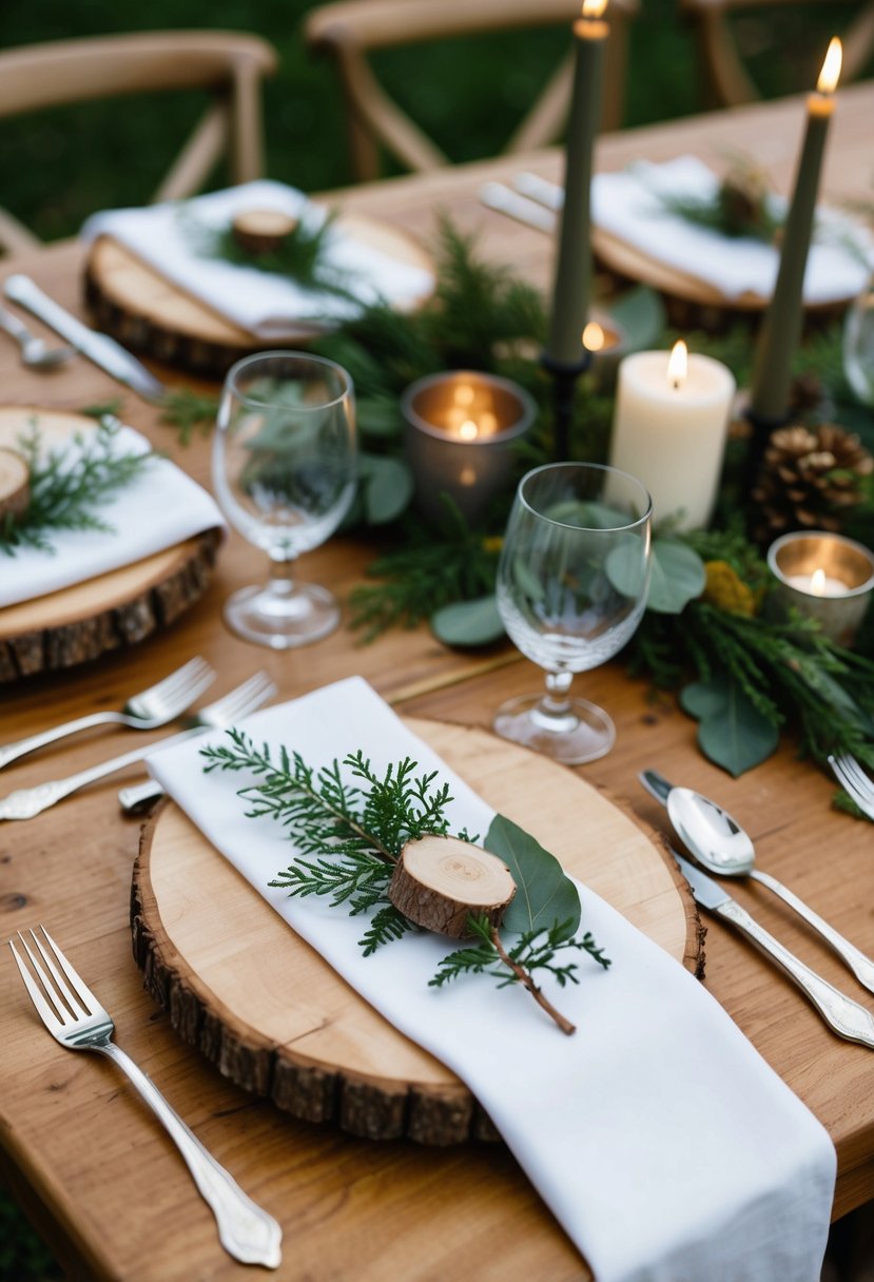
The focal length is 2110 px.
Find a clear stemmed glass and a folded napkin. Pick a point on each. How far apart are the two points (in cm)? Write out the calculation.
Clear stemmed glass: at (285, 485), depth ≈ 124.1 cm
Folded napkin: at (250, 283), depth ≈ 153.9 cm
Offset in the image plane ≈ 17.6 cm
Depth offset = 153.9 - 124.1 = 29.8 cm
Straight-line distance = √(offset in the image plane² + depth offset²) = √(17.6² + 29.8²) = 34.6 cm
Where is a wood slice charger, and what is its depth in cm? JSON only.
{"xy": [311, 1004], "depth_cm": 97.6}
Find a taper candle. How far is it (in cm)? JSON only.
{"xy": [792, 259], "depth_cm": 128.3}
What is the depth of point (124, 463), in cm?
127.8
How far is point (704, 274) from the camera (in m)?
1.62
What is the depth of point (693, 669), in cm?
125.9
